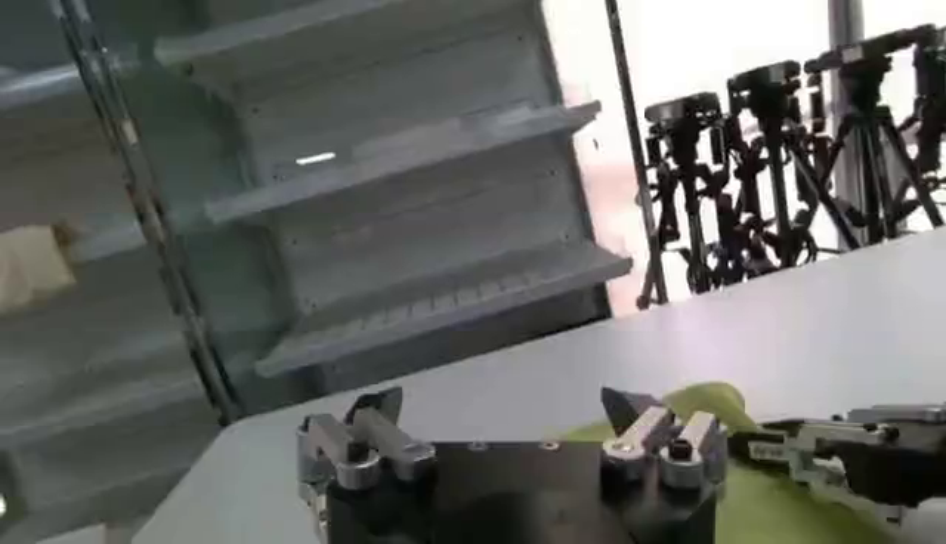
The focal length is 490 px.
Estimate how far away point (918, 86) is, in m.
1.180
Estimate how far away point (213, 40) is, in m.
1.006
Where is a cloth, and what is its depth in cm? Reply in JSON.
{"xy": [37, 274], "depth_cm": 101.4}
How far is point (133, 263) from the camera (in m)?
1.367
